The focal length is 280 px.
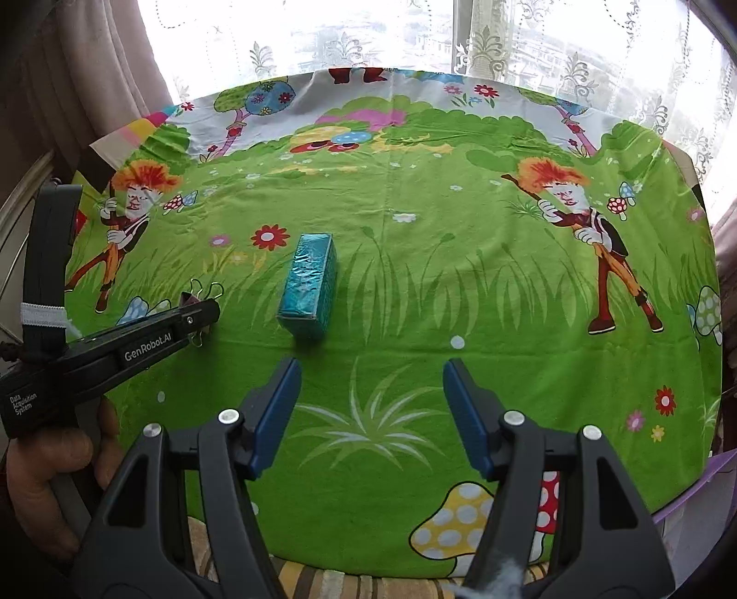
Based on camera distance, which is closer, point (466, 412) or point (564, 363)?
point (466, 412)

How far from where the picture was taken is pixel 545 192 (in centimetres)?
27.5

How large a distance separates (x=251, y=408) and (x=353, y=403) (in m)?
0.098

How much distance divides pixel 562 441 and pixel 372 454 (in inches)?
4.59

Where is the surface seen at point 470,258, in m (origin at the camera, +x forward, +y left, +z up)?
(0.223, -0.080, 0.023)

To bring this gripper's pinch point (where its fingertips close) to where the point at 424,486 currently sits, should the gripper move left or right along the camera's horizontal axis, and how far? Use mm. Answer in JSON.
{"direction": "right", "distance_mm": 29}

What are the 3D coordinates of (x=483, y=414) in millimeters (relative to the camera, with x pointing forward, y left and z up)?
(76, -34, -39)

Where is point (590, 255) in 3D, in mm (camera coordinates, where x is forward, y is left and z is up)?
(218, -214, 31)

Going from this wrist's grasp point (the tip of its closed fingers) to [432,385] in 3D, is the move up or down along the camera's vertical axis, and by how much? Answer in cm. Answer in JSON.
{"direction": "down", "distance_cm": 2.6}

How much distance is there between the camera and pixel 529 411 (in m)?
0.151

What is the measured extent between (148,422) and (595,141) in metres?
0.661

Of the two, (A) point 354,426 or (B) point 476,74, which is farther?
(B) point 476,74

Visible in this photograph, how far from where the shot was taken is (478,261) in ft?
0.723

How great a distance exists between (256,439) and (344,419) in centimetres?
10.3

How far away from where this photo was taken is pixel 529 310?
0.194m

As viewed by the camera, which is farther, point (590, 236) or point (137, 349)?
point (590, 236)

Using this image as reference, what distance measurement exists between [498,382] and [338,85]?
1.668ft

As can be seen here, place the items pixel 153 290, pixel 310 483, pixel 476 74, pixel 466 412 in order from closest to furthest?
pixel 466 412 → pixel 310 483 → pixel 153 290 → pixel 476 74

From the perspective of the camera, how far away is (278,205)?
27.9 cm

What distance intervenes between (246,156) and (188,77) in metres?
0.353

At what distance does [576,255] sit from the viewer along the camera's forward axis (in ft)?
0.720

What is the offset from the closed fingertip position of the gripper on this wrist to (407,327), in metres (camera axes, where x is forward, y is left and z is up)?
(0.065, -0.023, 0.008)

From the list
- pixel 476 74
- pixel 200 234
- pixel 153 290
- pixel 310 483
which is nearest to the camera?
pixel 310 483

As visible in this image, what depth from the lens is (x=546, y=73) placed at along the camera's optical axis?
34.4cm

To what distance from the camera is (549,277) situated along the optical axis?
20.9 cm

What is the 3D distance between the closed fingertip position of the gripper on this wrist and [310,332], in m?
0.068

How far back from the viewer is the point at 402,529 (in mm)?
119
